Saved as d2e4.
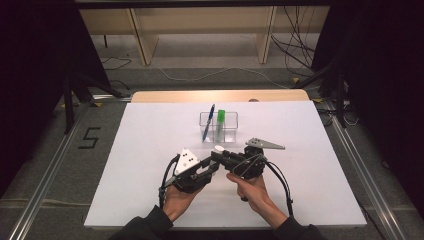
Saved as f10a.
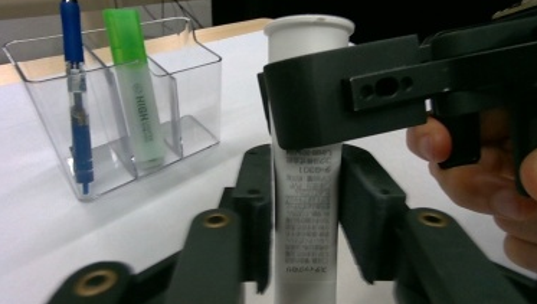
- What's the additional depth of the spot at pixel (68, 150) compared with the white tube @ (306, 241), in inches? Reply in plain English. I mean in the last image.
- Measured from the camera, the spot at pixel (68, 150) sits behind the white tube @ (306, 241) by 4.6 inches.
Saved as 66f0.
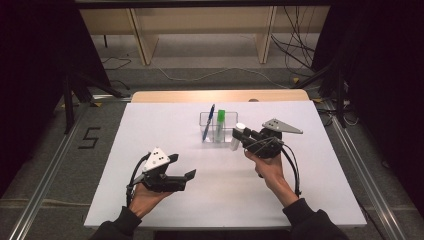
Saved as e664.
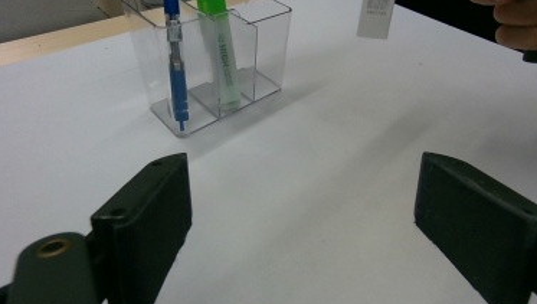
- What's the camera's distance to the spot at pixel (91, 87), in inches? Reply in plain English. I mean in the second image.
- The scene depth at the spot at pixel (91, 87) is 7.5 inches.
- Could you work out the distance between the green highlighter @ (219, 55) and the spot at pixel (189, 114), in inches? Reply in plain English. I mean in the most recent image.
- The vector from the green highlighter @ (219, 55) to the spot at pixel (189, 114) has a length of 2.2 inches.
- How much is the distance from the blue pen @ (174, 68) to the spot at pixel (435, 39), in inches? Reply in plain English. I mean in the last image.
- Going straight from the blue pen @ (174, 68) to the spot at pixel (435, 39) covers 15.9 inches.
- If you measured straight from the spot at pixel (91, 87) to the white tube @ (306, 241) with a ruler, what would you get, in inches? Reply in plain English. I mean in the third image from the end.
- The vector from the spot at pixel (91, 87) to the white tube @ (306, 241) has a length of 6.6 inches.
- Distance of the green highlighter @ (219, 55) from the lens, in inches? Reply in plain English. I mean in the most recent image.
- In camera coordinates, the green highlighter @ (219, 55) has a depth of 9.7 inches.
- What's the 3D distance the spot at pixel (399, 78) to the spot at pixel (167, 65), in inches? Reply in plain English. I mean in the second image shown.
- The straight-line distance between the spot at pixel (399, 78) and the spot at pixel (167, 65) is 9.6 inches.
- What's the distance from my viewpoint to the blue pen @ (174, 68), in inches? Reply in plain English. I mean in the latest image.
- Looking through the camera, the blue pen @ (174, 68) is about 9.0 inches away.
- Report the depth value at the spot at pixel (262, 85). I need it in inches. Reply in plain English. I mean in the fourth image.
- The photo places the spot at pixel (262, 85) at a depth of 12.2 inches.
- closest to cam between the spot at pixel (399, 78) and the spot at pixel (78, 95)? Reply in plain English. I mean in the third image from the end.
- From the camera's viewpoint, the closer of the spot at pixel (399, 78) and the spot at pixel (78, 95) is the spot at pixel (399, 78).
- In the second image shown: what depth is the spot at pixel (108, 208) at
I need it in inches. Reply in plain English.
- The depth of the spot at pixel (108, 208) is 9.3 inches.
